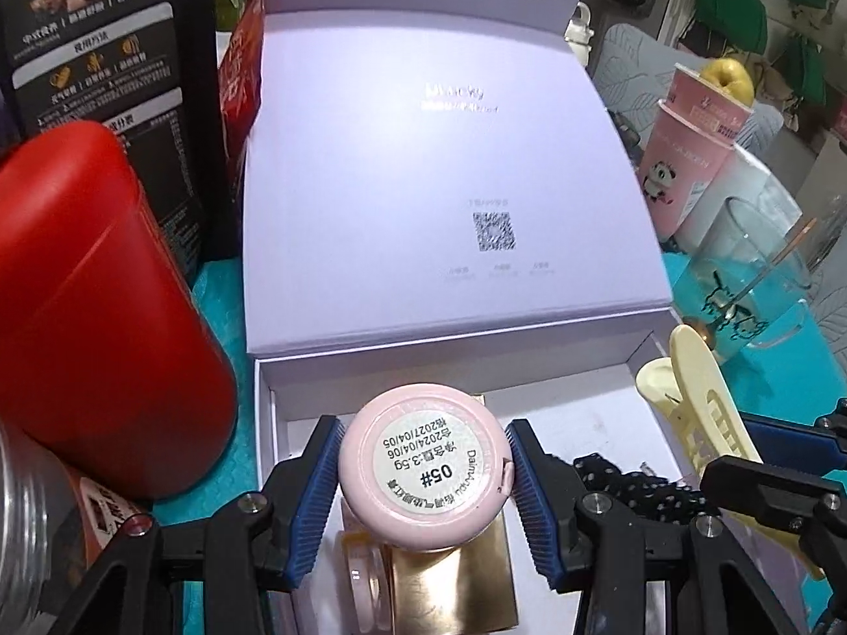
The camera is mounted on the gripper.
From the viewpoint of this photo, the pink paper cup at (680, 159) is 27.9 cm away.
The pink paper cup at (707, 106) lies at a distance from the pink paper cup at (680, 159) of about 5.9 cm.
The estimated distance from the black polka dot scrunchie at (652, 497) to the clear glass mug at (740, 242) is 16.1 cm.
